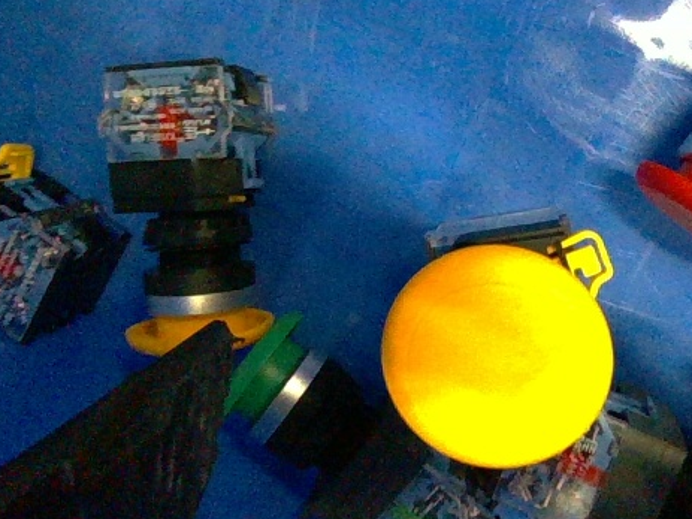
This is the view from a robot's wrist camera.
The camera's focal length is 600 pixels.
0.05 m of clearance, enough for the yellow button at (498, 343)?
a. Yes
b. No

a. Yes

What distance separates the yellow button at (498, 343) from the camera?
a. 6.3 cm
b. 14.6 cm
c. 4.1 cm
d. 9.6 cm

d. 9.6 cm

